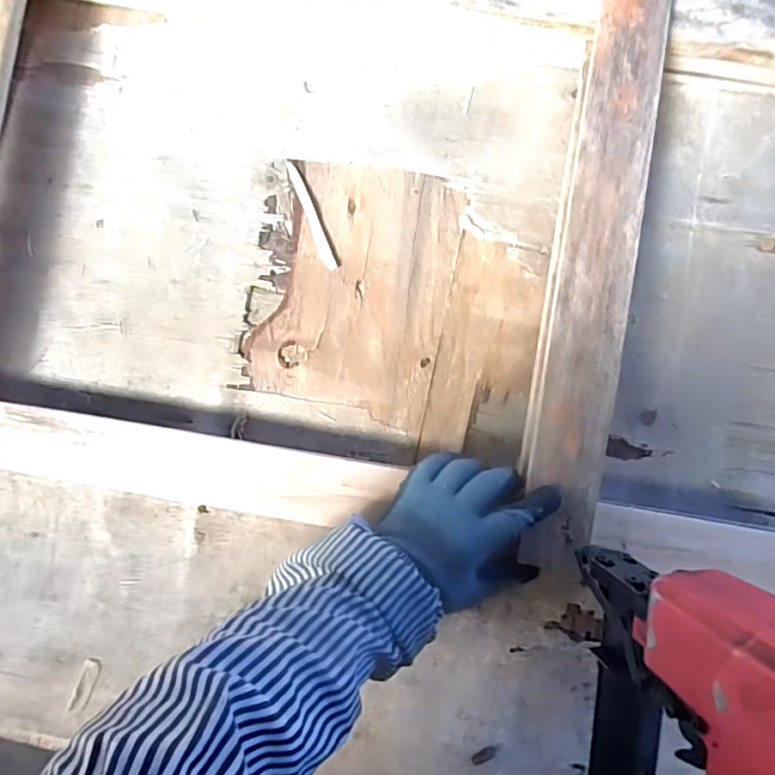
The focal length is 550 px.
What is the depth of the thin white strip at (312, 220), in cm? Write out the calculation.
Edge pixels: (289, 160), (333, 271)
True size ≈ 11.7 cm
Apparent size = √((333 − 289)² + (271 − 160)²) = 119 px
Depth = focal length × true size / apparent size = 550 × 11.7 / 119 = 54.1 cm
